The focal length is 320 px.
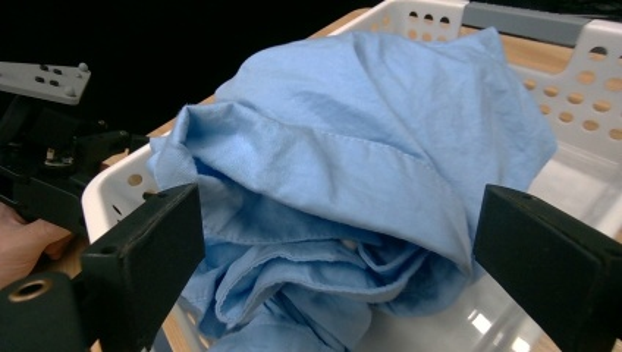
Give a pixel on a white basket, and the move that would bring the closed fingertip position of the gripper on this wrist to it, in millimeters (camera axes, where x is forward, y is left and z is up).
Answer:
[586,81], offset (89, -167, 67)

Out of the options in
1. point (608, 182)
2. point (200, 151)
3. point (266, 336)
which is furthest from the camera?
point (608, 182)

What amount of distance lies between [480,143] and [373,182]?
0.229 ft

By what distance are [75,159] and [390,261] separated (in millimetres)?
239

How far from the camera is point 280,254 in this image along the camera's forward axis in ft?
0.37

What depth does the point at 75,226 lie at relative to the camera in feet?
0.69

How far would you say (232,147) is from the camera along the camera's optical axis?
99 millimetres

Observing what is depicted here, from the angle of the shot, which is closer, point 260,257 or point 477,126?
point 260,257

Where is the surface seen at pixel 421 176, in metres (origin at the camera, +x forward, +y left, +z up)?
(0.111, -0.039, 0.000)

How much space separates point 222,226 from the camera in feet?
0.34

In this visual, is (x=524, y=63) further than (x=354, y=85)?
Yes

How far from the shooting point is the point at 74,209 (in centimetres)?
20.5

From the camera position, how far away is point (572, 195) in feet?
0.68

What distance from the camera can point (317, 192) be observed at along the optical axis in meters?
0.10

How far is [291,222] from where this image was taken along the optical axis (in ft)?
0.38

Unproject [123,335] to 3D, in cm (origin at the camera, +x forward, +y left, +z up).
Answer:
(6.1, 3.6, -3.1)

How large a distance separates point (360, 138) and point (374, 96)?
0.02 m

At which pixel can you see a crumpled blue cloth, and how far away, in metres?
(352, 176), 0.104 metres

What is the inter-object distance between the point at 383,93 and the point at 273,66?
0.173 ft
